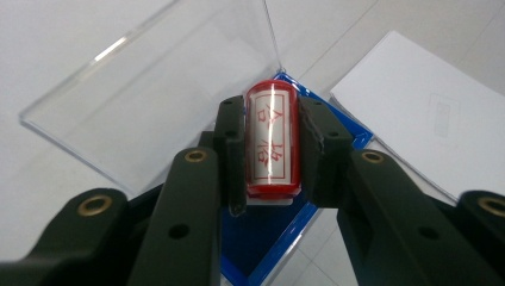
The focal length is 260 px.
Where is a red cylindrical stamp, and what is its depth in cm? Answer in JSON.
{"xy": [272, 149], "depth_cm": 10.1}
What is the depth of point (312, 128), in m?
0.09
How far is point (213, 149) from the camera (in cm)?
8.6
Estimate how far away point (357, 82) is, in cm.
20.9
